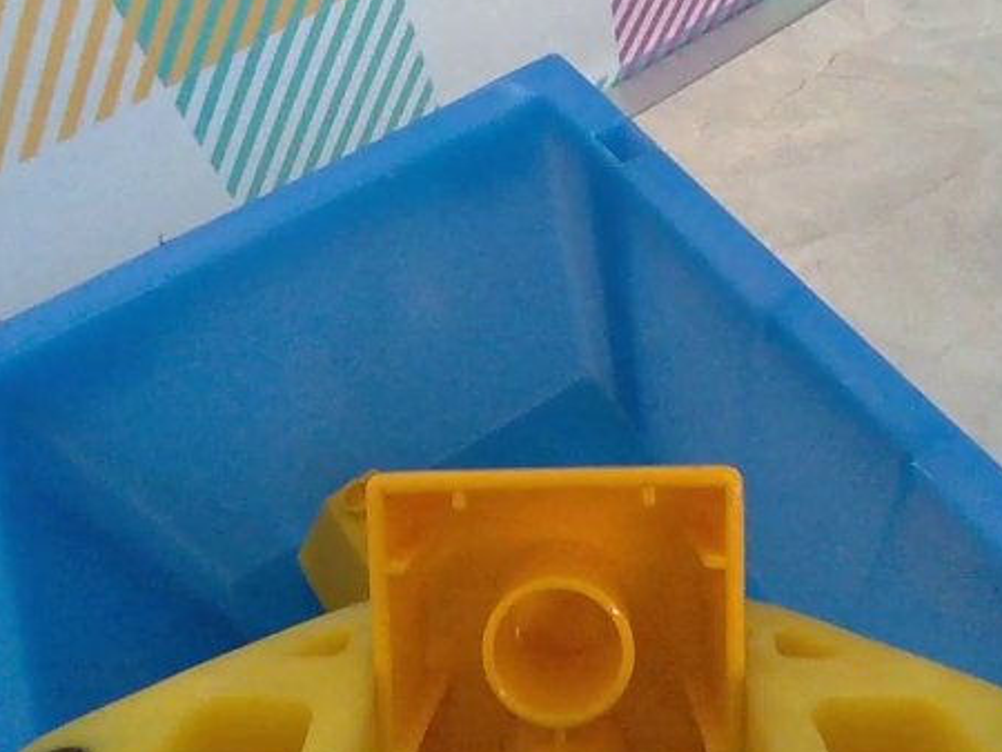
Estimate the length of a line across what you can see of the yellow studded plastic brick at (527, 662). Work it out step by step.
True size ≈ 3.1 cm
Edge pixels: (375, 665), (742, 660)
Apparent size = sqrt((742 - 375)^2 + (665 - 660)^2) = 367 px
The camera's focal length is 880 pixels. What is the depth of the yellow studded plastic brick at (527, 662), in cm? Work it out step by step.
Distance from the camera = focal length * true size / apparent size = 880 * 3.1 / 367 = 7.4 cm
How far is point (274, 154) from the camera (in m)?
0.321
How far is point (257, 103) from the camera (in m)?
0.305
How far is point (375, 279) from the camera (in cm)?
19.8
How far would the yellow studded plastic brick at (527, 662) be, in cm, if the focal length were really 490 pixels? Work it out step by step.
Distance from the camera = focal length * true size / apparent size = 490 * 3.1 / 367 = 4.1 cm
